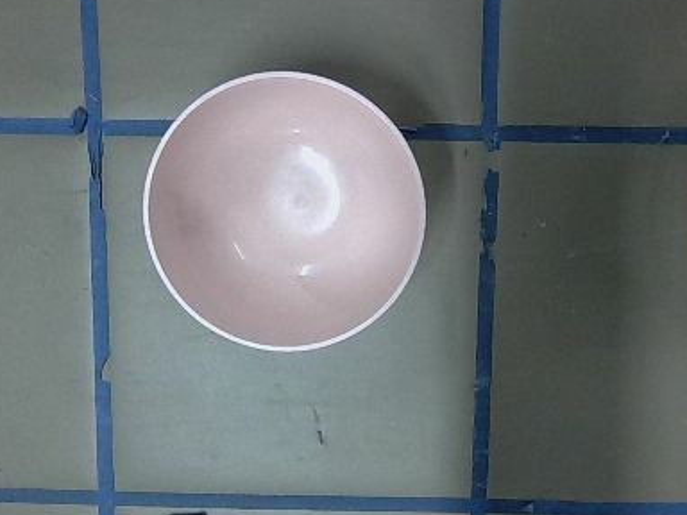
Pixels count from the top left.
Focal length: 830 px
Estimate the camera's range to the pink bowl at (283, 204).
[A] 0.839 metres [B] 0.498 metres
-> B
Looking at the picture, what's the actual width of the pink bowl at (283, 204)?
[A] 0.148 metres [B] 0.683 metres [C] 0.318 metres
-> A
